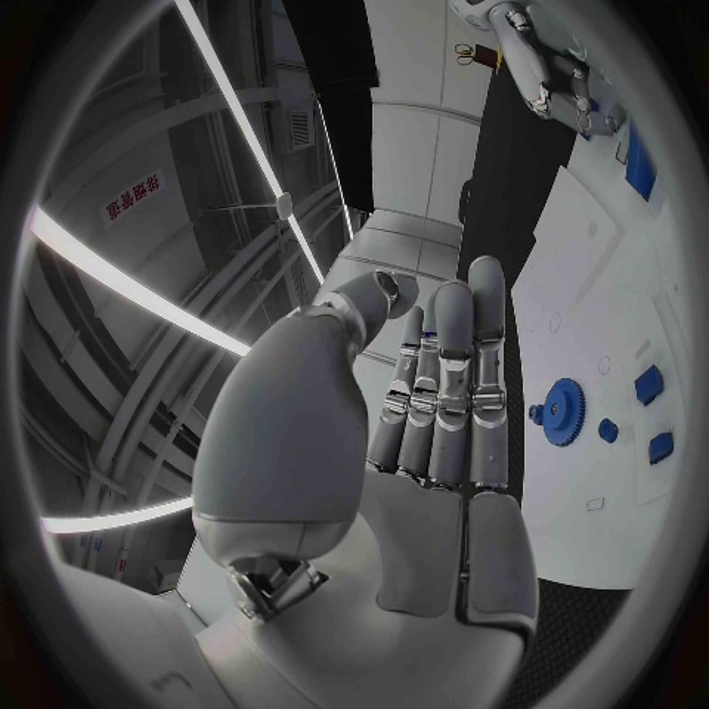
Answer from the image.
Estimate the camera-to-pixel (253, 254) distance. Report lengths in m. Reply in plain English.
2.09 m or so.
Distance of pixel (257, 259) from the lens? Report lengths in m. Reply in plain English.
Roughly 2.12 m.
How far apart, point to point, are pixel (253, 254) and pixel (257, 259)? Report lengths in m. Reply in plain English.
Roughly 0.07 m in a straight line.
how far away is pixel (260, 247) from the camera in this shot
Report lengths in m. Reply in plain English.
The depth is 2.16 m.
